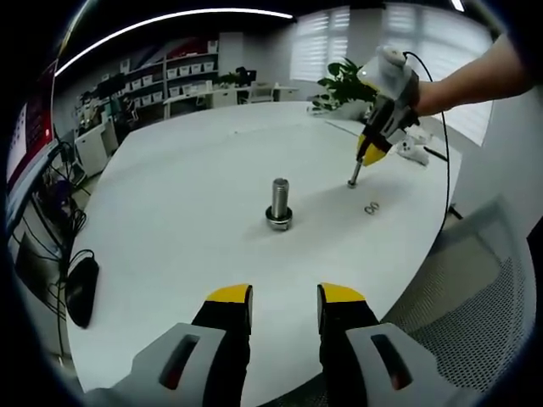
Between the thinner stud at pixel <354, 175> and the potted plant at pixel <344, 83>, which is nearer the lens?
thinner stud

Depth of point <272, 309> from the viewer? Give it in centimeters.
16

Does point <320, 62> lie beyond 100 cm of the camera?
Yes

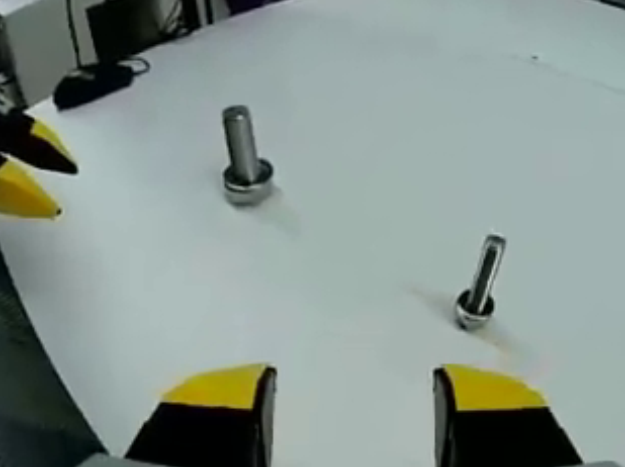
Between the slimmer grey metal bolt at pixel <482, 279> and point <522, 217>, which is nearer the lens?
slimmer grey metal bolt at pixel <482, 279>

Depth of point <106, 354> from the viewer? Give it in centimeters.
22

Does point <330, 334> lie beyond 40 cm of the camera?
No

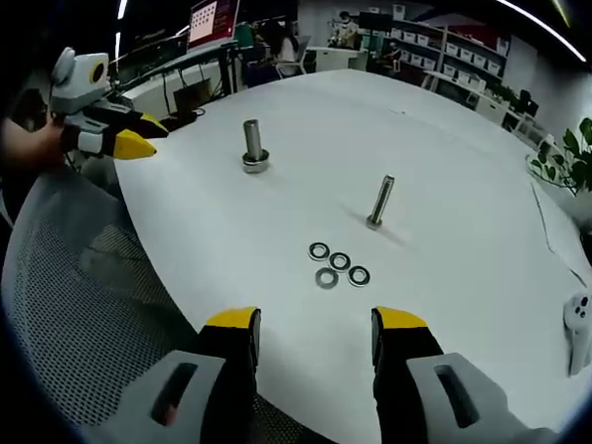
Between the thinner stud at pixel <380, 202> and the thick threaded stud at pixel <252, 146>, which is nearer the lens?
thinner stud

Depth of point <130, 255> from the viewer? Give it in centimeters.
19

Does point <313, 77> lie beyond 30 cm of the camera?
Yes

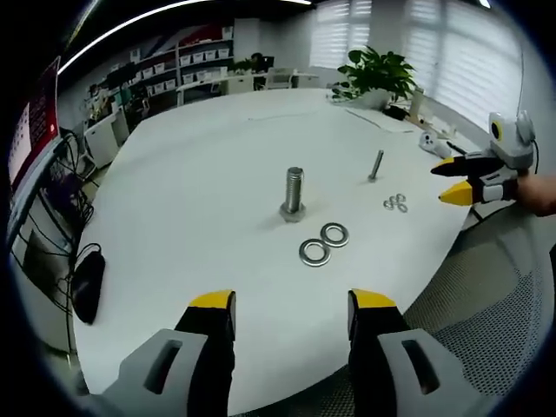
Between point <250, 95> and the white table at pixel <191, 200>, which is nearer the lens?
white table at pixel <191, 200>

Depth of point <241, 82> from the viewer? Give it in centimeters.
227

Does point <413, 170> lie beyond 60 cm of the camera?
No

